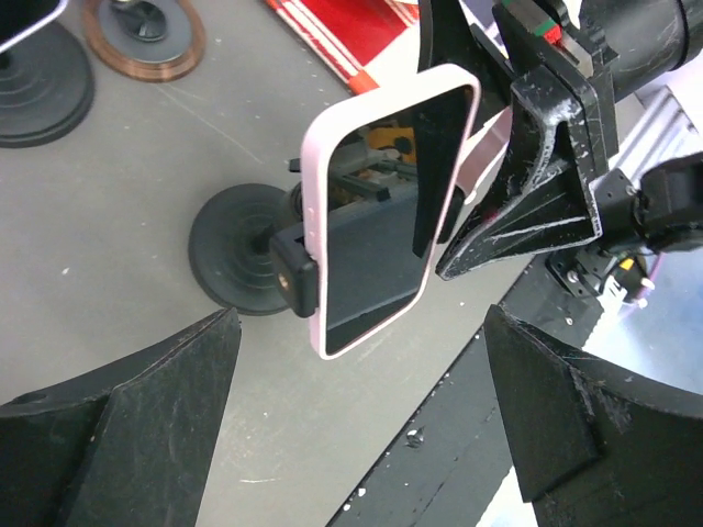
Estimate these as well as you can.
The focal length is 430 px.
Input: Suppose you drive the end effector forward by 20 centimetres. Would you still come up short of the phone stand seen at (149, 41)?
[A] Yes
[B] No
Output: [A] Yes
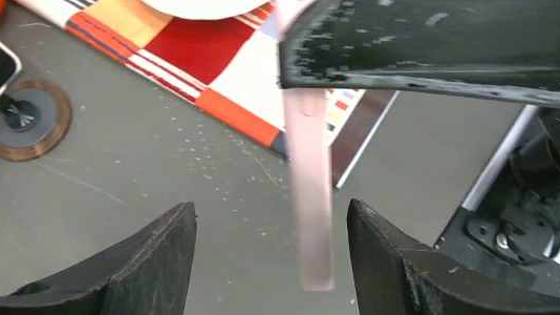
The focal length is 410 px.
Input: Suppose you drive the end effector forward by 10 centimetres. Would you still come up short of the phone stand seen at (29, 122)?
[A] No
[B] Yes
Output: [B] Yes
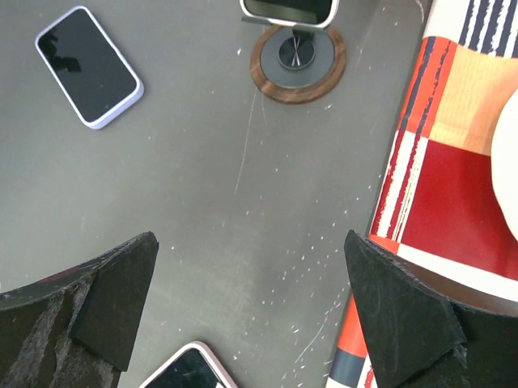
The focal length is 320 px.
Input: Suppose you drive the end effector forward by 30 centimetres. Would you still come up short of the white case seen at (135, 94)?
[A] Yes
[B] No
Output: [B] No
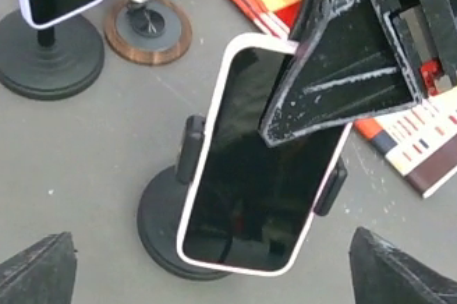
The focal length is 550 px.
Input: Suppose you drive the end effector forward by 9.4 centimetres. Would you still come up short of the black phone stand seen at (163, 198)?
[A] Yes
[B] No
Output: [A] Yes
